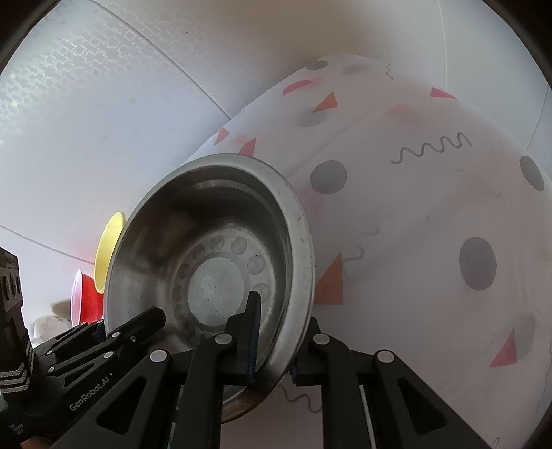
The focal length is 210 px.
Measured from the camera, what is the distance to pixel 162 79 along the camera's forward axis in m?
0.194

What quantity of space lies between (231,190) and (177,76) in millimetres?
219

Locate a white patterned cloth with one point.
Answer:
(431, 214)

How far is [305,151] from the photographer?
0.751ft

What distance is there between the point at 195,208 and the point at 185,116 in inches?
7.63

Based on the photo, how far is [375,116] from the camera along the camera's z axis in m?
0.204

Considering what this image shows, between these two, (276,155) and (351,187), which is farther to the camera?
(276,155)

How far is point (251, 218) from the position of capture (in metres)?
0.154

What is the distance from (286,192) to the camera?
11.0 cm

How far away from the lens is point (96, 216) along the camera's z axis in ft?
0.919

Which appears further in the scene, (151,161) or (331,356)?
(151,161)

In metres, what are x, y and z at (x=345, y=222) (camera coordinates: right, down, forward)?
(0.065, -0.014, 0.180)

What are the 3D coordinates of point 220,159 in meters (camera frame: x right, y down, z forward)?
(-0.035, -0.054, 0.135)

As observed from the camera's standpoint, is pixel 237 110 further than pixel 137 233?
Yes

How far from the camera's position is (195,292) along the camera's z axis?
0.539 feet

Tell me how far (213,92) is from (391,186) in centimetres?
27.0

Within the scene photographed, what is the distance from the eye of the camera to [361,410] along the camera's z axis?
0.138ft

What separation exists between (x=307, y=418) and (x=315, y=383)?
10.0 centimetres
